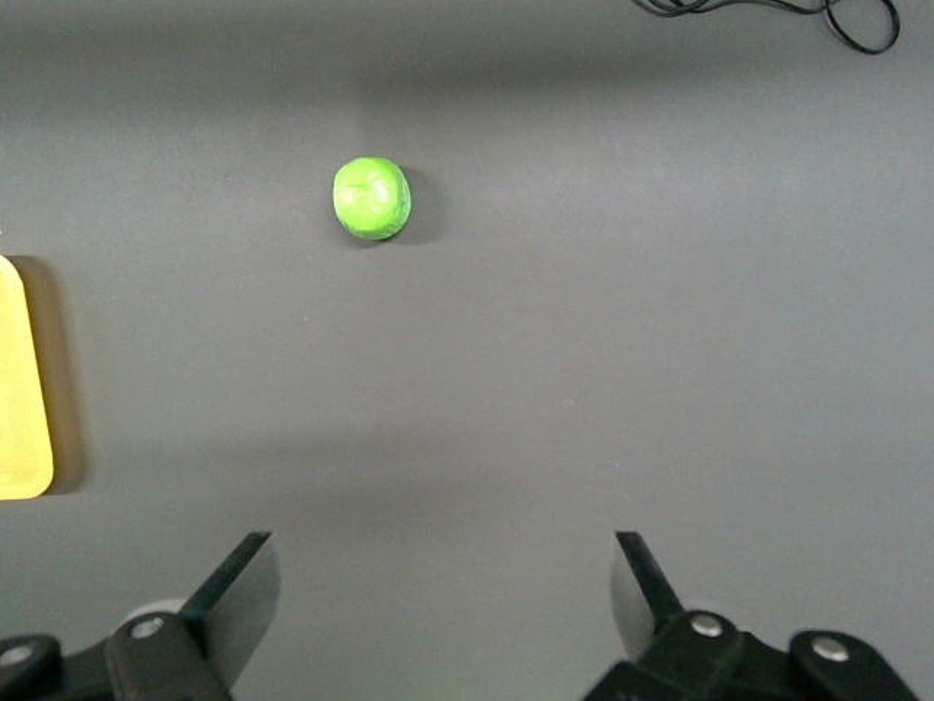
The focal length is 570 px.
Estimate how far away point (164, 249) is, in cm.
58.7
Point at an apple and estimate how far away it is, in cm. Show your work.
Location: (372, 199)
Endpoints: (372, 156), (372, 240)
Span in pixels = 240 - 156 = 84 px
Real span: about 7.4 cm
Distance = focal length * real span / span in pixels = 570 * 7.4 / 84 = 50.2 cm
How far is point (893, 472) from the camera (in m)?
0.601
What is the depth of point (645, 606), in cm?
11.6
